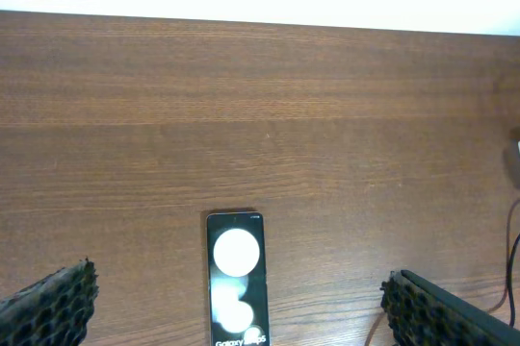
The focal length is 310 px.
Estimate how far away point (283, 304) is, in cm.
38.7
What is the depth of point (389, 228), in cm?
43.6
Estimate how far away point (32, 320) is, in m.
0.068
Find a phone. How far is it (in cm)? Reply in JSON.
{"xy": [234, 229], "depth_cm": 38.5}
